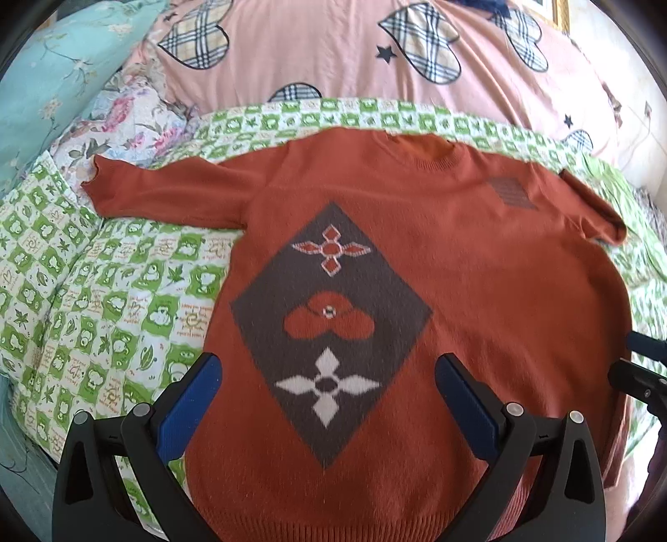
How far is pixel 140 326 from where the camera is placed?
208 mm

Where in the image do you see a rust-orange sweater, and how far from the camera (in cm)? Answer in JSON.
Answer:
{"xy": [479, 267], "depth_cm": 22.9}

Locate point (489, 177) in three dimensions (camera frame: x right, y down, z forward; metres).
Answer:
(0.268, -0.172, 0.343)

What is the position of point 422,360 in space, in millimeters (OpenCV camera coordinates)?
(70, 59, 176)

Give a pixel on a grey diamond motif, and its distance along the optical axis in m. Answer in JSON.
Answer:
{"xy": [329, 325], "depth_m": 0.202}

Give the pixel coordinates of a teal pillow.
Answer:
(45, 84)

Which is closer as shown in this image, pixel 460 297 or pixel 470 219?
pixel 460 297

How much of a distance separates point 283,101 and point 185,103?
9.82 inches

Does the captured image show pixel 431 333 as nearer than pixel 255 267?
Yes

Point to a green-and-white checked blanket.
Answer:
(104, 300)

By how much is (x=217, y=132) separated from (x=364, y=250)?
446 millimetres

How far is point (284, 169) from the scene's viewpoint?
338mm

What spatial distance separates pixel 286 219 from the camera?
0.879 feet

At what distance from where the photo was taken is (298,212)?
0.27 meters

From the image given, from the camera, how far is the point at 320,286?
0.736 ft

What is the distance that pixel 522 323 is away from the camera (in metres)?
0.18

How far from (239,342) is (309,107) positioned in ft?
1.59

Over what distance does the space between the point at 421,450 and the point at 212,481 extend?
141 millimetres

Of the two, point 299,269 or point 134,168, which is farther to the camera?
point 134,168

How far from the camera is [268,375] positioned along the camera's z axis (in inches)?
6.99

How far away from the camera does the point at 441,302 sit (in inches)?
8.18
